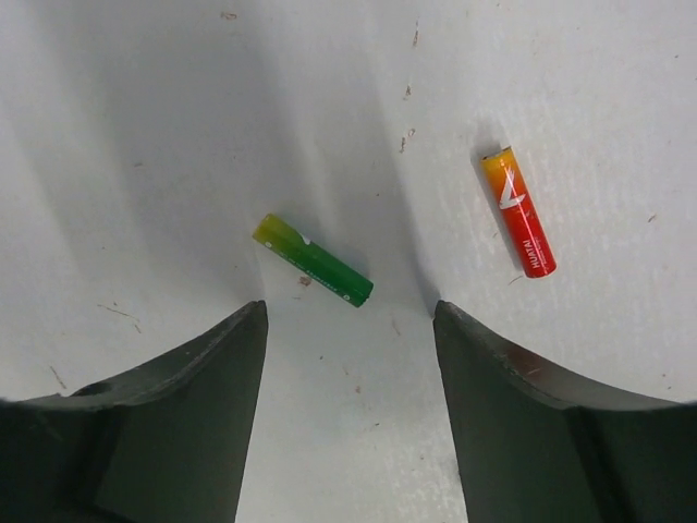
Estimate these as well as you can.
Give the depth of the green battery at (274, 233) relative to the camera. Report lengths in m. roughly 0.142 m
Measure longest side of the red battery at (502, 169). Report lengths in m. roughly 0.043 m
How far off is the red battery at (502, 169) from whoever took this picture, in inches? roughly 5.1 in
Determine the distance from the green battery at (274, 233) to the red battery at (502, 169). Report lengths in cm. roughly 7.5 cm
